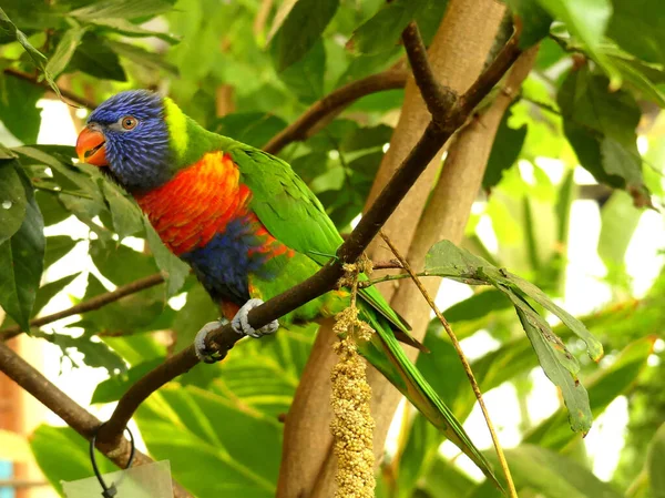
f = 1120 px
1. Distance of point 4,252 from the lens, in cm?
About 44.2 cm
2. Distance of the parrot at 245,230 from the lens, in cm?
About 51.8 cm
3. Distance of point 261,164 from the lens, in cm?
About 51.8 cm
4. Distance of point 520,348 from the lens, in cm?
About 71.2 cm
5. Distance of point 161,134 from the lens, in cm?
About 53.5 cm
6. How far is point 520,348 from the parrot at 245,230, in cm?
About 26.1 cm
